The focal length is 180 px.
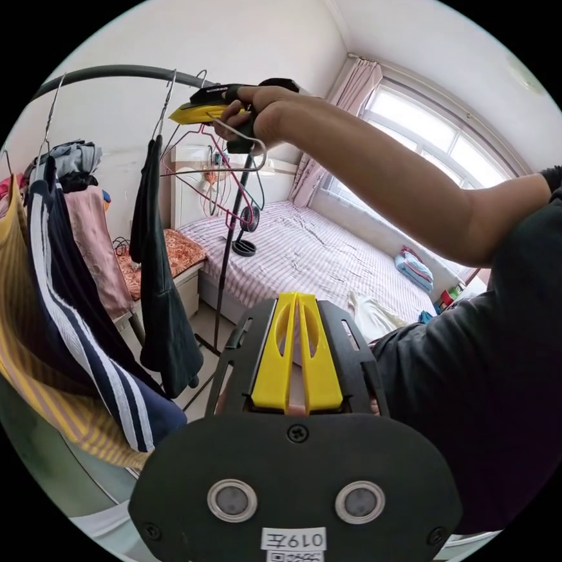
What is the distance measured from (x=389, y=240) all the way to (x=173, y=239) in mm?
3555

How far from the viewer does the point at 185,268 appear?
1.148 metres

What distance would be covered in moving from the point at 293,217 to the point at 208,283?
1.753 meters

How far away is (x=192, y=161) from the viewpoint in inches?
52.24

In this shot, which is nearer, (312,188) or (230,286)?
(230,286)

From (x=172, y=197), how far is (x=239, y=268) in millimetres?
906

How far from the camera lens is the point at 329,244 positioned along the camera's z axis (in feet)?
7.834

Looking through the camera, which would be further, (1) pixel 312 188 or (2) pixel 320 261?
(1) pixel 312 188

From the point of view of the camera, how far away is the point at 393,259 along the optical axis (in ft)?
10.371

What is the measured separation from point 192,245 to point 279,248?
2.703 feet

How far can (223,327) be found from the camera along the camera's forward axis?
161.7 cm

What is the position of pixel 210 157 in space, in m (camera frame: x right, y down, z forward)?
(-0.698, -1.204, 1.473)

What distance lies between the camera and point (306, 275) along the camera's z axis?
159.5 cm

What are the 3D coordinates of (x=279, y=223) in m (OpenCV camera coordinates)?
(-0.021, -0.749, 2.316)

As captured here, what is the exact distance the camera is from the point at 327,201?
3288 millimetres

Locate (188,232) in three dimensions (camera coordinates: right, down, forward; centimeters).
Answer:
(-82.9, -44.1, 149.8)

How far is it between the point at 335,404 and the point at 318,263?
6.073ft

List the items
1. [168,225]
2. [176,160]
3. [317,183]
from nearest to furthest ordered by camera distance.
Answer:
[176,160] < [168,225] < [317,183]

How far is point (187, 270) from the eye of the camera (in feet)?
3.822

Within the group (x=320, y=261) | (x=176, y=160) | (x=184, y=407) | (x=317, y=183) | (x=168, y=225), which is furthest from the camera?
(x=317, y=183)

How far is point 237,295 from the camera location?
4.616 feet

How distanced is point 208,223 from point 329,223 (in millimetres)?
2271

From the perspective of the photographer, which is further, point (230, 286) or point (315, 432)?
point (230, 286)
